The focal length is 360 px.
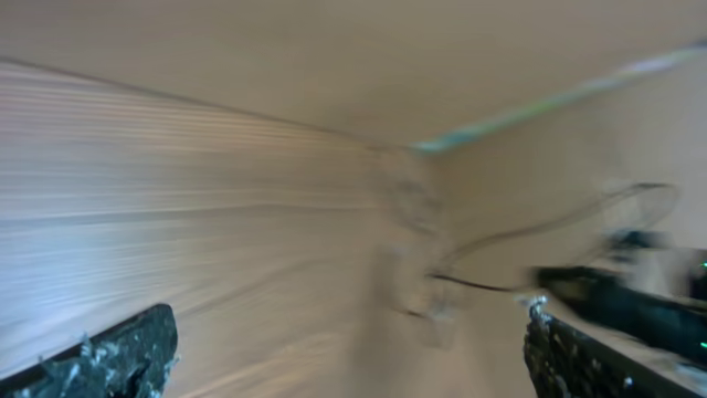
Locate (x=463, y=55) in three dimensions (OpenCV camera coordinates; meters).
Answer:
(0.177, -0.235, 0.584)

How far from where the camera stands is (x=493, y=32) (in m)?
0.533

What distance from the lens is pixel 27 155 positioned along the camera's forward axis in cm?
35.3

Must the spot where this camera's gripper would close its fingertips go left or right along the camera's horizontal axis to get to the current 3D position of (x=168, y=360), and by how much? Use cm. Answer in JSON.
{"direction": "left", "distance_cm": 4.8}

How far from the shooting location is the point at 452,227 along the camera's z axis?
1.067 m

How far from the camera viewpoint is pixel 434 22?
478mm

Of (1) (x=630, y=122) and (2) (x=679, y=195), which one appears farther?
(1) (x=630, y=122)

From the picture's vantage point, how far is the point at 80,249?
1.198ft

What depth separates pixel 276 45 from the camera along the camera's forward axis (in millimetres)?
447

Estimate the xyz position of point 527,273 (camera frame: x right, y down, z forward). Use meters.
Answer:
(0.455, 0.195, 0.941)

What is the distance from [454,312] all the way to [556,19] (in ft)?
2.381

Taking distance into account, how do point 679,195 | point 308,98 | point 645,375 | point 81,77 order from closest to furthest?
point 645,375, point 81,77, point 308,98, point 679,195

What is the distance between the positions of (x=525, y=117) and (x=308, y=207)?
0.661 meters

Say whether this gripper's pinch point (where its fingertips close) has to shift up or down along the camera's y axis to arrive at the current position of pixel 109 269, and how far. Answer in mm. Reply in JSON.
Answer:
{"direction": "down", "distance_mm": 41}

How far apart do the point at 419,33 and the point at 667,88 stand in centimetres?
66.4

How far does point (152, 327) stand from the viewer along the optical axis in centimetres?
8.5

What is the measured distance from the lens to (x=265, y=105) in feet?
1.931

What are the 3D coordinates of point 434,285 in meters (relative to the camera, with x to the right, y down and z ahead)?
(0.206, 0.222, 0.926)

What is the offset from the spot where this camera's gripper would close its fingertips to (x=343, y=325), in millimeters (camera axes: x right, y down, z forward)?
(-19, 186, 532)

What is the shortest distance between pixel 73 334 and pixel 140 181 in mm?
176

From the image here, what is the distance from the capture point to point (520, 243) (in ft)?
3.122

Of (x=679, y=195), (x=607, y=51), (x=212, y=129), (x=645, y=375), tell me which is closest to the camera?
(x=645, y=375)

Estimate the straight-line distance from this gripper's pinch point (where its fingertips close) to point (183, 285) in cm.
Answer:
40.6

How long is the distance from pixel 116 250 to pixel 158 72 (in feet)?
0.718

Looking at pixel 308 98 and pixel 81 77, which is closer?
pixel 81 77

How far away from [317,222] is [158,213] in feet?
0.912
